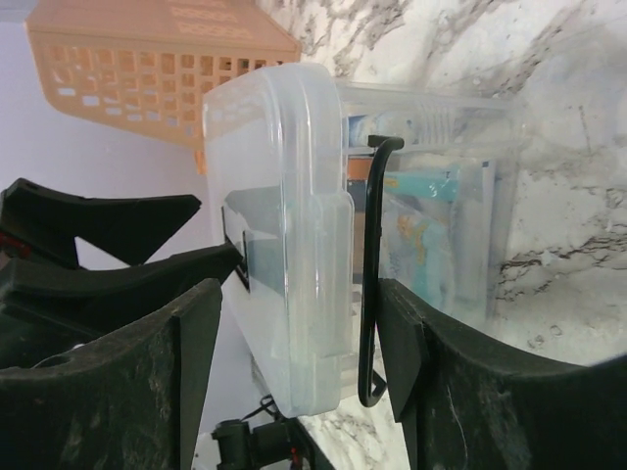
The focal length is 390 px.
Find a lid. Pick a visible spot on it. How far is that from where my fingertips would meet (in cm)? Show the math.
Where the fingertips would meet: pixel (297, 284), depth ≈ 14.9 cm
Lid: pixel (281, 203), depth ≈ 14.7 cm
Forward = object depth - fingertip depth = 14.7 - 14.9 = -0.2 cm
Right of the fingertips ≈ -0.6 cm
Down from the fingertips ≈ -3.1 cm
Distance = √(forward² + right² + down²) = √((-0.2)² + (-0.6)² + (-3.1)²) = 3.2 cm
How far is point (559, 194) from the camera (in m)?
0.186
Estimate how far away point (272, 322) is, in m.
0.187
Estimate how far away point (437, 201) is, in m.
0.218
